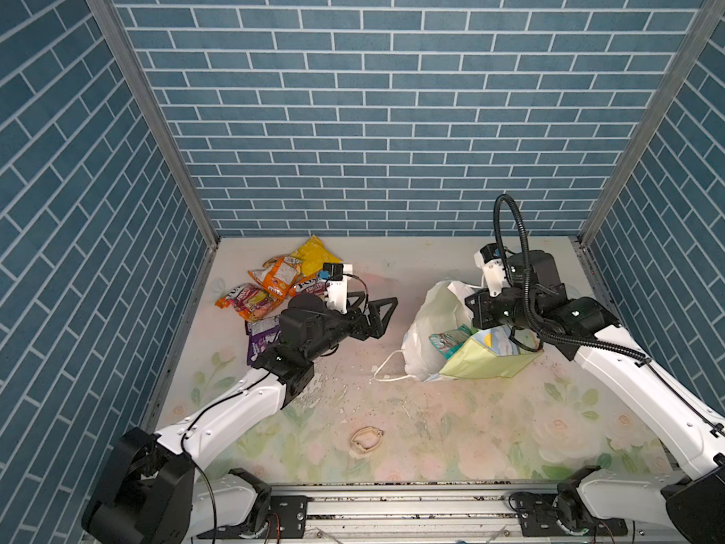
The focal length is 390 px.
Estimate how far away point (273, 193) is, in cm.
115.6
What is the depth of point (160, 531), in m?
0.409
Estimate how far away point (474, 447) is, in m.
0.843
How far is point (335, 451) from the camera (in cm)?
83.9
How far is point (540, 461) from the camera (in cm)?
82.6
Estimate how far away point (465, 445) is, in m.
0.850
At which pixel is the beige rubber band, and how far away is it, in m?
(358, 449), 0.820 m
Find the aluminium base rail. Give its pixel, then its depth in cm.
(361, 512), 76.9 cm
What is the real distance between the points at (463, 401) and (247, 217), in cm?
84.3
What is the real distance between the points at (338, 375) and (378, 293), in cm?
27.4
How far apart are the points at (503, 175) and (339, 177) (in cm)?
46.8
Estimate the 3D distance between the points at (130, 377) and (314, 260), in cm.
52.7
